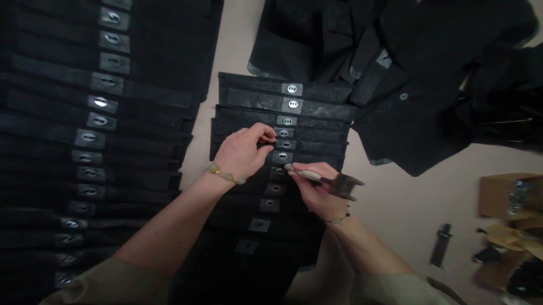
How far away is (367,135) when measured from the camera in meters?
0.288

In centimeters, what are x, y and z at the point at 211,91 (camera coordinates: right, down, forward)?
(-9.5, -14.5, 23.7)

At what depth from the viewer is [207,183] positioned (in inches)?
7.04

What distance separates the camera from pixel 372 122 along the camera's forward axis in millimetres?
285

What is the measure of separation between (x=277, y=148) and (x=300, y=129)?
6.7cm

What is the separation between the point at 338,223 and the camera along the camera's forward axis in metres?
0.205

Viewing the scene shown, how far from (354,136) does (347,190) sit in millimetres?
207

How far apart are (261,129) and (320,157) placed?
6.20 inches

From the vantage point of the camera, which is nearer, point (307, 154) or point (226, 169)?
point (226, 169)

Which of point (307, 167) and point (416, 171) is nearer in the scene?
point (307, 167)

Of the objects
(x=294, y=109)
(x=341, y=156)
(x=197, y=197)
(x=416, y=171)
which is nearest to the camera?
(x=197, y=197)

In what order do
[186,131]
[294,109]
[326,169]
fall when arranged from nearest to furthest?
[326,169] → [186,131] → [294,109]

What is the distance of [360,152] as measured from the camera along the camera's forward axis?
293 millimetres

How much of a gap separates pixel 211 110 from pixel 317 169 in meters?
0.221

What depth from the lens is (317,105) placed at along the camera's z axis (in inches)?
10.42

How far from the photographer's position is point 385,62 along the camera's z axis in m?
0.269

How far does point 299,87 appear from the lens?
25.3cm

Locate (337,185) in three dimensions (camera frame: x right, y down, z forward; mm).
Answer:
(76, 45, 142)

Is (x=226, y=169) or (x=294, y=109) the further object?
(x=294, y=109)

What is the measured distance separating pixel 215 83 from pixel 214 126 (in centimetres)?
9.9

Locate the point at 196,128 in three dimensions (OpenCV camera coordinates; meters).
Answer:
(-0.123, -0.057, 0.241)

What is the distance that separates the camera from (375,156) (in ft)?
0.979

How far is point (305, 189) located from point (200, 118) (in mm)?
240
